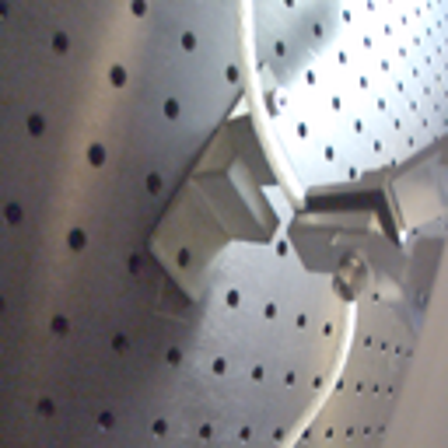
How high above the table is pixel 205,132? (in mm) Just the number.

0

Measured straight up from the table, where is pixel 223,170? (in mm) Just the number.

25

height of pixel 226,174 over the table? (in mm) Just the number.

27

